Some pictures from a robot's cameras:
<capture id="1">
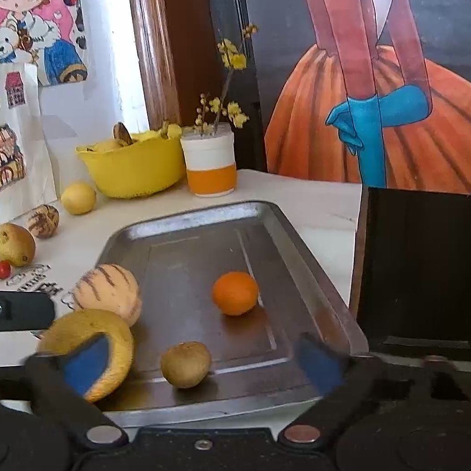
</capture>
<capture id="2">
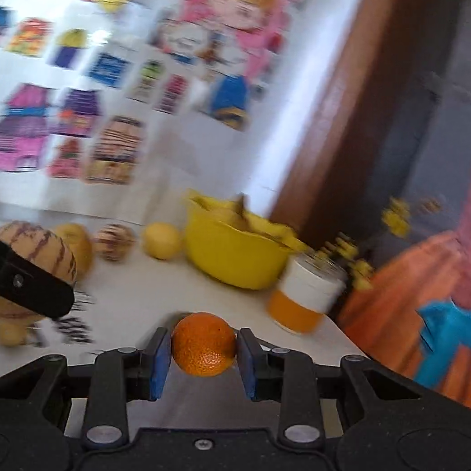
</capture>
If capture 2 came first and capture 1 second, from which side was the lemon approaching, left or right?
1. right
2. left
1.
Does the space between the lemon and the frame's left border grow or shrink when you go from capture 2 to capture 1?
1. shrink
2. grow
1.
